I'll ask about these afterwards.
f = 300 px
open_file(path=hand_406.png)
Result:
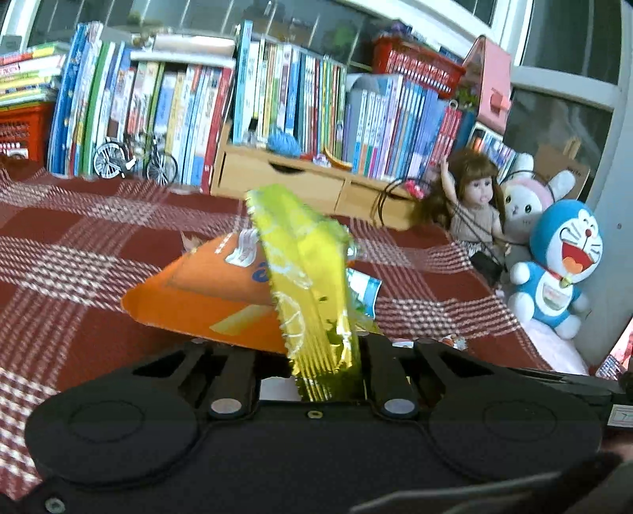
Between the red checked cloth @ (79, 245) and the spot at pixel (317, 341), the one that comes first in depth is the spot at pixel (317, 341).
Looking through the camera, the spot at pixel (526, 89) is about 57.5 cm away.
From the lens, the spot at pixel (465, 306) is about 37.1 cm away.
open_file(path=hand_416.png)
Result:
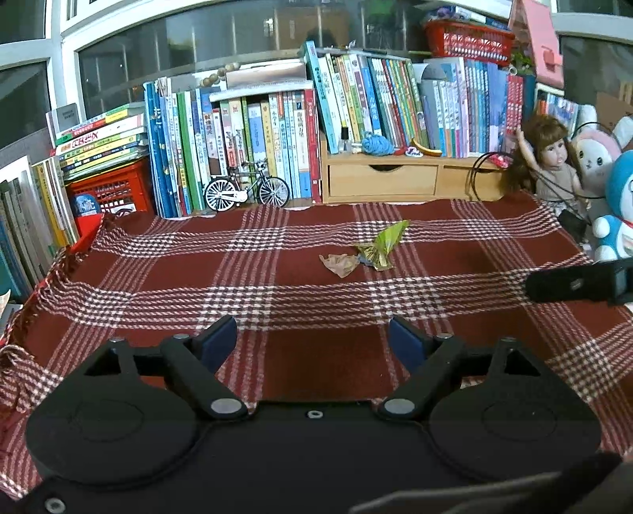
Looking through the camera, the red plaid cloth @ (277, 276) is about 37.1 cm away.
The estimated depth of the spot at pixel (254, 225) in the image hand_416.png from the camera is 49.7 cm.
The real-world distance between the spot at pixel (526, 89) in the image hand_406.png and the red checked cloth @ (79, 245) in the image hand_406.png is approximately 100.9 cm.
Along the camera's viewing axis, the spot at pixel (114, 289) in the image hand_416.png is 35.2 cm out.
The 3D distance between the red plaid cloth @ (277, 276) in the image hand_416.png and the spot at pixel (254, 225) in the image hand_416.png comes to 15.7 cm.
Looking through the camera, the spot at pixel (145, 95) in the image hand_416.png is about 43.1 cm away.
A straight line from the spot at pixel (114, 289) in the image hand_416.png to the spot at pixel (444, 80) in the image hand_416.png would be 68.4 cm long.
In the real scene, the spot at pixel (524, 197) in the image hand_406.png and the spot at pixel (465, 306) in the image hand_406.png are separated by 31.8 cm, point to point.
